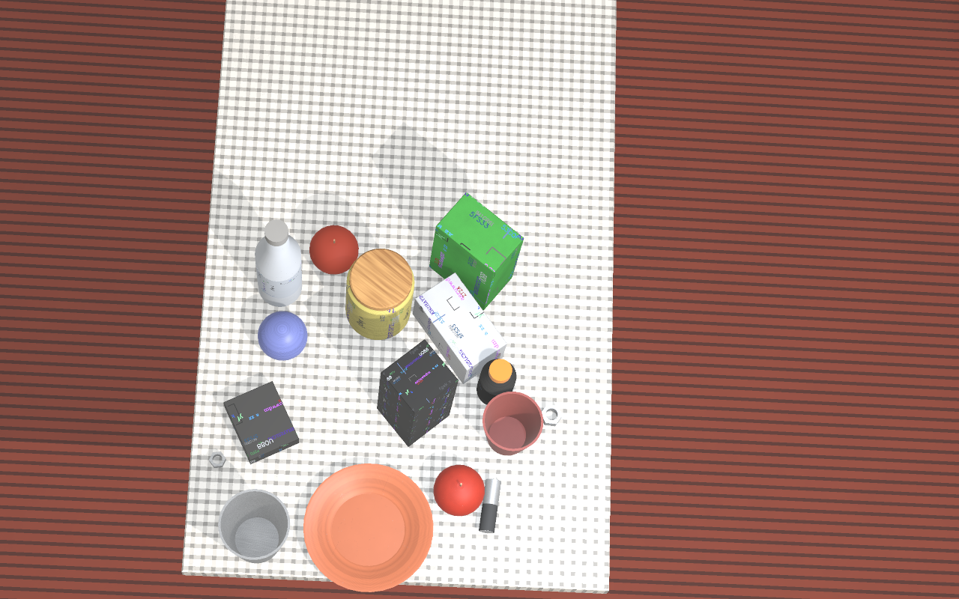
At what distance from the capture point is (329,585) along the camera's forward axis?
10.594ft

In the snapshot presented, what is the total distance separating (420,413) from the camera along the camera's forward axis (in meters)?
2.453

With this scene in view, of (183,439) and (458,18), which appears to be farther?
(183,439)

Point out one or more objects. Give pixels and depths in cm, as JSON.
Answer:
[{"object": "box", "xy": [416, 392], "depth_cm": 243.2}, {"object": "nut", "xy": [551, 409], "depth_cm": 262.6}]

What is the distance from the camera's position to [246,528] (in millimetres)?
2552

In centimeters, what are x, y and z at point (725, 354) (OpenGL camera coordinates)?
(43.1, -9.7, -340.2)

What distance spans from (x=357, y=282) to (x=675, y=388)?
1.011 metres

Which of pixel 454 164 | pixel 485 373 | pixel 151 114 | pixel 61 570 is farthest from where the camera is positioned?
pixel 151 114

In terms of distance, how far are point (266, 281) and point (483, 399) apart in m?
0.332

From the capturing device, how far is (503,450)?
2.542 meters

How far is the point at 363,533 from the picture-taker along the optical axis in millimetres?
2562

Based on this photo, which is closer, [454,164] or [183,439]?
[454,164]

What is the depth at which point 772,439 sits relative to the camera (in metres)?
3.362

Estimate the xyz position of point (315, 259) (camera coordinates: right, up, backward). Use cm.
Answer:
(-22.1, 5.4, -262.6)

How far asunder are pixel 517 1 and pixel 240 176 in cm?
48.1

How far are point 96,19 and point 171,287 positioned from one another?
1.728 ft

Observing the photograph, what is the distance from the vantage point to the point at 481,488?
254.5 cm

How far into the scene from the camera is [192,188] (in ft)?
11.206
